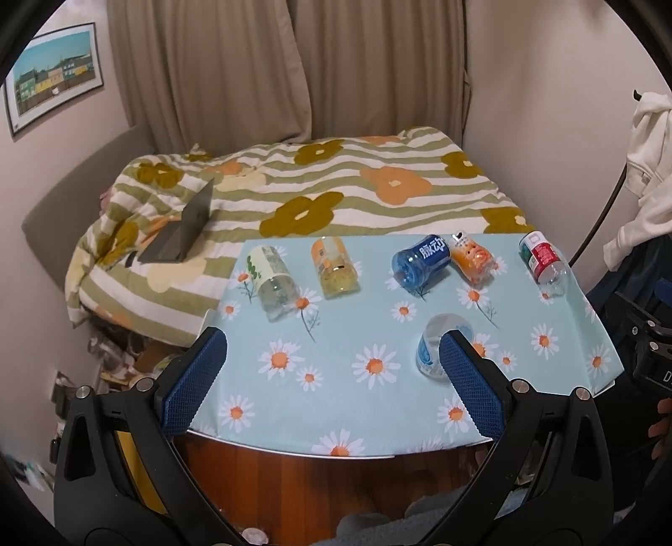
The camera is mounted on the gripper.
If I'm looking through this camera, how far away is the yellow bottle near (335, 268)?
That's 38.1 cm.
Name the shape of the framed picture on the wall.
Rectangular
Estimate the distance from the camera to the point at (319, 121).
141.4 cm or so.
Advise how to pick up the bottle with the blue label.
Grip gently around its sides, without crushing it
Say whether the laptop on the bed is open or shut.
The laptop is open.
